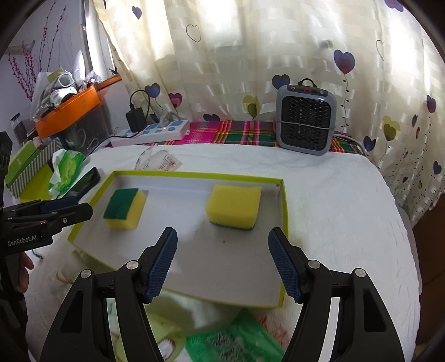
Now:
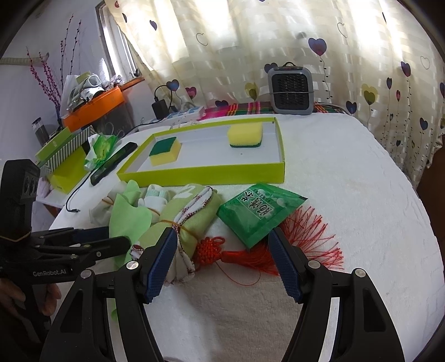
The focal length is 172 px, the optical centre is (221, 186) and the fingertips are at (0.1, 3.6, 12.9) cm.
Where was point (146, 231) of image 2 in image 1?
out of view
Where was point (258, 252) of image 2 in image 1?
out of view
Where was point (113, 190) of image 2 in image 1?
[66, 263]
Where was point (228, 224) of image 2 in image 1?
out of view
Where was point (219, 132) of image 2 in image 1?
[198, 185]
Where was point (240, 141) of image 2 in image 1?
[225, 220]
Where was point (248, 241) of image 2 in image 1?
out of view
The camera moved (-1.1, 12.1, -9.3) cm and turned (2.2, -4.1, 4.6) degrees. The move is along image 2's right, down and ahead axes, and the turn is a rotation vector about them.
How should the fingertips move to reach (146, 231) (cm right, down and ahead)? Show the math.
Match in image 1: out of view, so can't triangulate
Estimated depth ≈ 14.7 cm
Right of the camera ≈ -7.0 cm
Down from the camera ≈ 4.2 cm
From the fingertips = (right, down, depth) − fingertips = (-7.0, 4.2, 14.7) − (0.1, 3.6, 12.9) = (-7.1, 0.6, 1.8) cm
Would closing now pinch that exact spot? no
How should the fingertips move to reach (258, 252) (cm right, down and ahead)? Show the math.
Match in image 1: out of view, so can't triangulate
Estimated depth ≈ 14.3 cm
Right of the camera ≈ 3.4 cm
Down from the camera ≈ 5.9 cm
From the fingertips = (right, down, depth) − fingertips = (3.4, 5.9, 14.3) − (0.1, 3.6, 12.9) = (3.3, 2.3, 1.4) cm
Would closing now pinch that exact spot? no
